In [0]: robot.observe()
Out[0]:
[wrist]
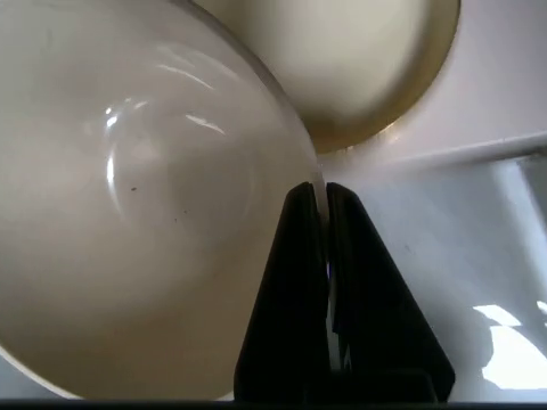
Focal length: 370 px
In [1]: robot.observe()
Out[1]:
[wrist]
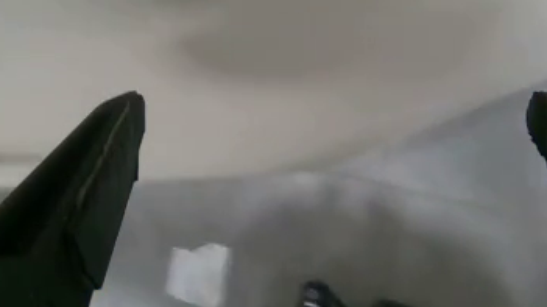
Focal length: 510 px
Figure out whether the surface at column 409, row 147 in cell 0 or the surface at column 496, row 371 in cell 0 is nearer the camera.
The surface at column 409, row 147 in cell 0

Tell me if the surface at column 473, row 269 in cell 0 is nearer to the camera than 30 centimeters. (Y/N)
N

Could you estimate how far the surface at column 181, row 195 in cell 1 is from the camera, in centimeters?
Around 87 centimeters

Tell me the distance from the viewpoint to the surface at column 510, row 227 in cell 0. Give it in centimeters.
Around 51 centimeters

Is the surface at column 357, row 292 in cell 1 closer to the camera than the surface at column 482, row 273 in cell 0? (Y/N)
N

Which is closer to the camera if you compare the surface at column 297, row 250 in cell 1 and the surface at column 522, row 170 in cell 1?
The surface at column 522, row 170 in cell 1

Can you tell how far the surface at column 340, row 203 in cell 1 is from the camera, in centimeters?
Around 73 centimeters

